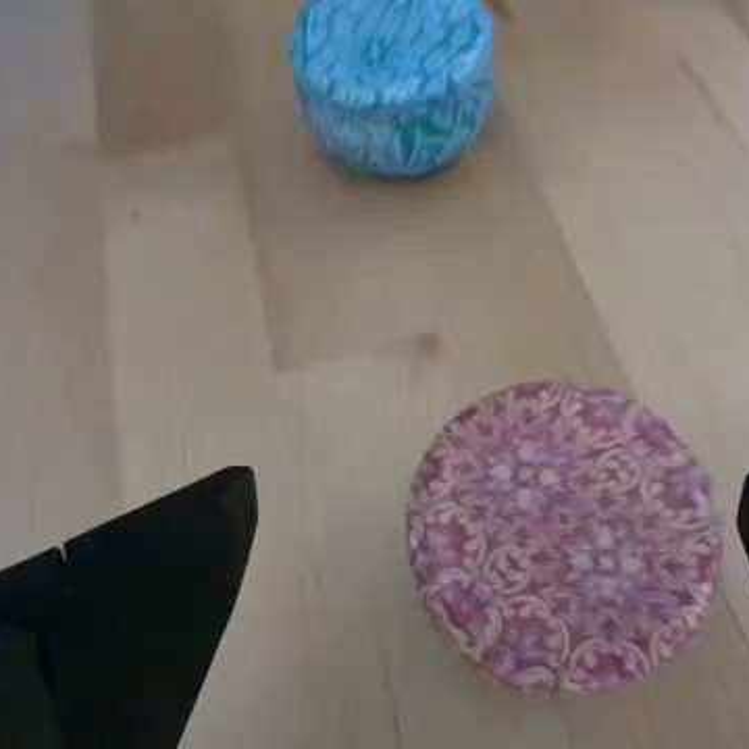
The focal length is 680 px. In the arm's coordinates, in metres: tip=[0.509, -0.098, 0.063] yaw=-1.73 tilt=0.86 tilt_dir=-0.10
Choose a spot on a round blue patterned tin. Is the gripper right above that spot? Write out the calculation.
Round blue patterned tin: pixel (388, 55)
Where the gripper would land: (493, 541)
Error right in the picture ≈ -0.024 m
Error up in the picture ≈ 0.142 m
Picture right, in the arm's axes = (cos(yaw), sin(yaw)) = (cos(-1.73), sin(-1.73)) = (-0.159, -0.987)
Picture up, in the arm's axes = (-sin(yaw), cos(yaw)) = (0.987, -0.159)
Move = error right × picture right + error up × picture up = -0.024 × (-0.159, -0.987) + 0.142 × (0.987, -0.159) = (0.144, 0.001) m
New position = tip + move = (0.509, -0.098) + (0.144, 0.001) = (0.653, -0.097) m
Length of the move = √(0.144² + 0.001²) = 0.144 m
Lined up (within 0.02 m)? 0.144 ≥ 0.02, so no
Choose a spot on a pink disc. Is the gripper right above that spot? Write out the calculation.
Pink disc: pixel (562, 523)
Where the gripper would land: (493, 541)
Error right in the picture ≈ 0.014 m
Error up in the picture ≈ 0.003 m
Picture right, in the arm's axes = (cos(yaw), sin(yaw)) = (cos(-1.73), sin(-1.73)) = (-0.159, -0.987)
Picture up, in the arm's axes = (-sin(yaw), cos(yaw)) = (0.987, -0.159)
Move = error right × picture right + error up × picture up = 0.014 × (-0.159, -0.987) + 0.003 × (0.987, -0.159) = (0.001, -0.014) m
New position = tip + move = (0.509, -0.098) + (0.001, -0.014) = (0.510, -0.112) m
Length of the move = √(0.001² + (-0.014)²) = 0.014 m
Lined up (within 0.02 m)? 0.014 < 0.02, so yes
